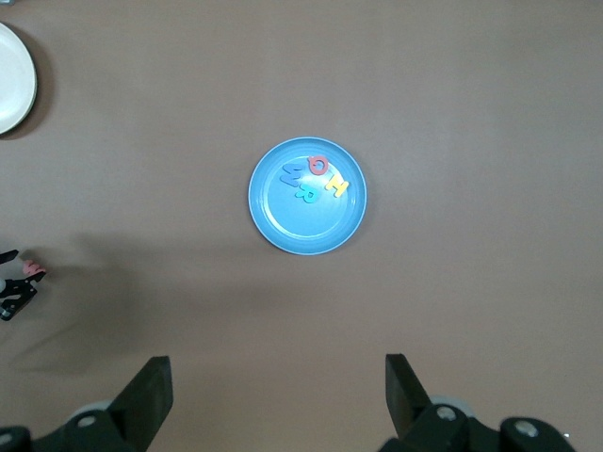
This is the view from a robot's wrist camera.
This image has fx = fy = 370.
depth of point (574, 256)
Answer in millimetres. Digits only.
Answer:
631
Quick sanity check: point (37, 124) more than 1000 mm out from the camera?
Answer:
No
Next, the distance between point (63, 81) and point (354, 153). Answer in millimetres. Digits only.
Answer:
521
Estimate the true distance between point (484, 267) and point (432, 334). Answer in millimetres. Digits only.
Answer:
149
